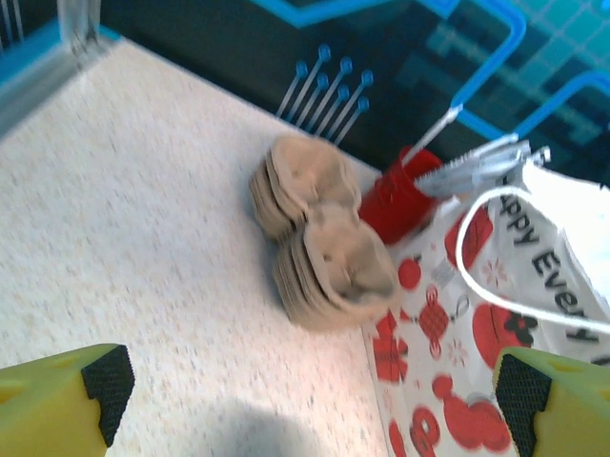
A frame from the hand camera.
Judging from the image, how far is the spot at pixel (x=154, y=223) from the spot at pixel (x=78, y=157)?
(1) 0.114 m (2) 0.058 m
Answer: 1
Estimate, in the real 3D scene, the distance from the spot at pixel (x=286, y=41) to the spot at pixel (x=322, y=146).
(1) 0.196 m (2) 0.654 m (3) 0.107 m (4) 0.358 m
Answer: 1
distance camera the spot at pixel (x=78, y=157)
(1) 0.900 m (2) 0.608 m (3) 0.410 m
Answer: 3
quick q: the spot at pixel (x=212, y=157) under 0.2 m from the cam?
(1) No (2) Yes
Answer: 1
